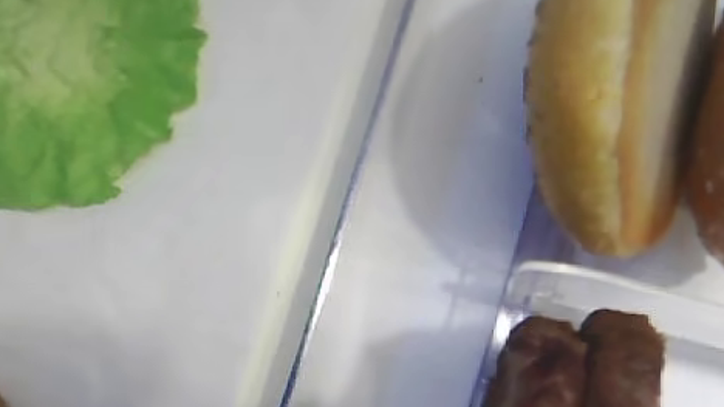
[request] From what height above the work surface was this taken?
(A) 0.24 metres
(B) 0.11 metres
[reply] (A) 0.24 metres
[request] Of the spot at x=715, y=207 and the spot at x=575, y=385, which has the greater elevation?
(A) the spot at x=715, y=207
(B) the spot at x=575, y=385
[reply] (B) the spot at x=575, y=385
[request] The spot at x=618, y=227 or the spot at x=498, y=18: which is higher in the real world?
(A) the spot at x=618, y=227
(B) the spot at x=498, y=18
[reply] (A) the spot at x=618, y=227
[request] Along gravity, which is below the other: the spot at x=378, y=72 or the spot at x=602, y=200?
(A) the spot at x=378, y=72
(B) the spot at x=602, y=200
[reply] (A) the spot at x=378, y=72
